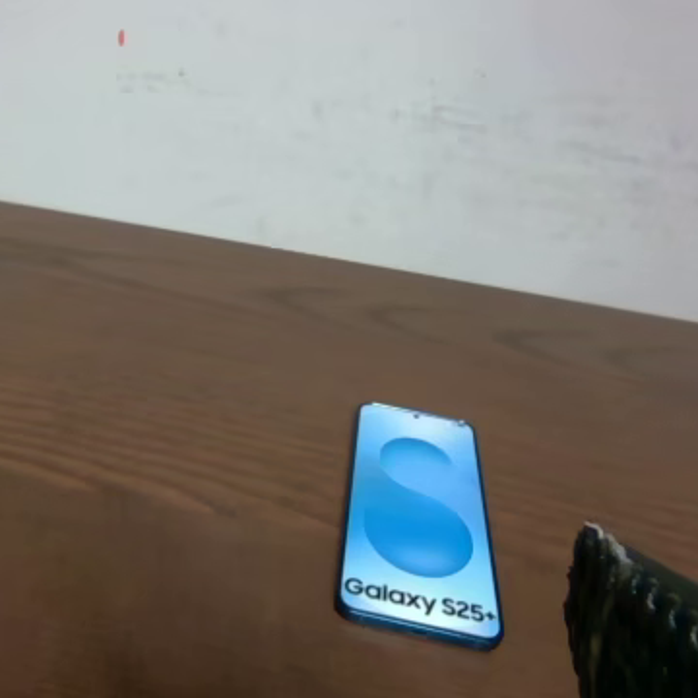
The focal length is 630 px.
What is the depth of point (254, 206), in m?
0.598
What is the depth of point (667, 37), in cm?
49.3
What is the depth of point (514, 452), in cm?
39.7
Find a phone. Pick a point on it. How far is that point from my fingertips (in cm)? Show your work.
Where the fingertips would meet: at (270, 572), depth ~ 9.5 cm
Phone: at (415, 580), depth ~ 29.5 cm
Forward = object depth - fingertip depth = 29.5 - 9.5 = 20.0 cm
Right of the fingertips ~ 6.6 cm
Down from the fingertips ~ 7.5 cm
Straight-line distance = sqrt(forward**2 + right**2 + down**2) = sqrt(20.0**2 + 6.6**2 + 7.5**2) = 22.4 cm
